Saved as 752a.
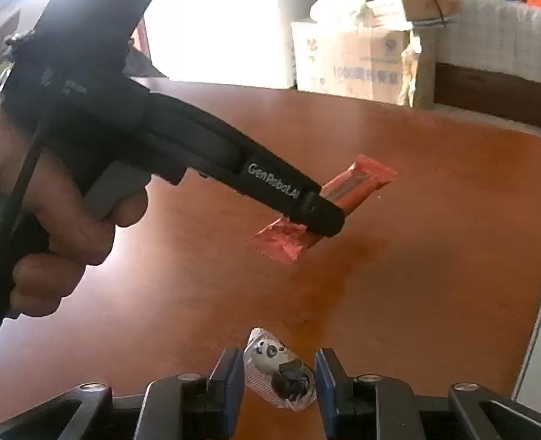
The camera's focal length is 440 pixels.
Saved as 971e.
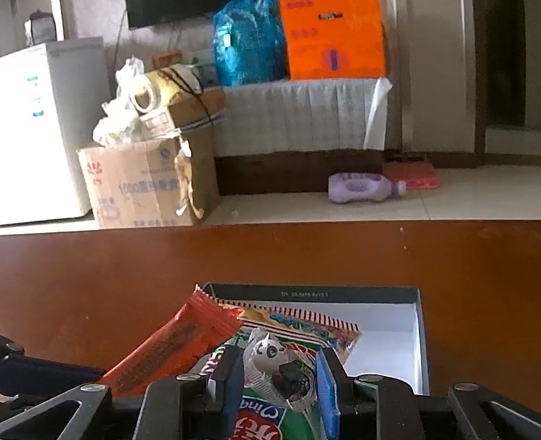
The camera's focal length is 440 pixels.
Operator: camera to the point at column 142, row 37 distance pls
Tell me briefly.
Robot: I'd say 2232 mm.
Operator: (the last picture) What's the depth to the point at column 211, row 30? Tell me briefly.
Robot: It's roughly 2167 mm from the lens.
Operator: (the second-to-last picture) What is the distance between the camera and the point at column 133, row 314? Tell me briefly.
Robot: I'd estimate 255 mm.
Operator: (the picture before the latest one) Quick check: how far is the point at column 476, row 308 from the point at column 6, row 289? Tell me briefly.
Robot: 244 mm
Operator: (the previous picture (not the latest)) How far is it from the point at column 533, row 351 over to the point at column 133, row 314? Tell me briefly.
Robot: It comes to 232 mm.
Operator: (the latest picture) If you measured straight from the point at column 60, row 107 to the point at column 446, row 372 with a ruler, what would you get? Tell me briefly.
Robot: It's about 1996 mm.
